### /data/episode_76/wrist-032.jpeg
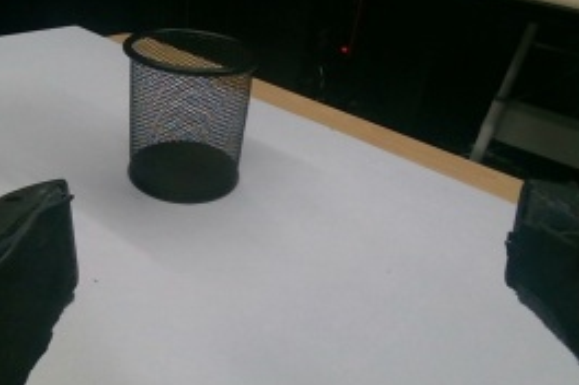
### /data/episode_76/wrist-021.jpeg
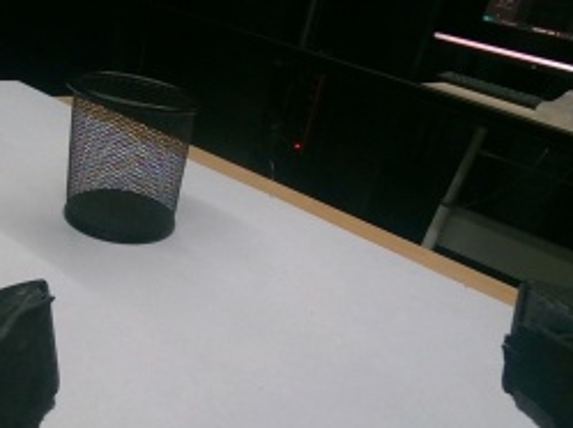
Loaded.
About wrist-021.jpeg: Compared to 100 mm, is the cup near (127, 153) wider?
No
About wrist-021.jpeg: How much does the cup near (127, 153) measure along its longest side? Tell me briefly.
Looks like 127 mm.
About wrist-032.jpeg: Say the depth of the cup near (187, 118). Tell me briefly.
Roughly 302 mm.
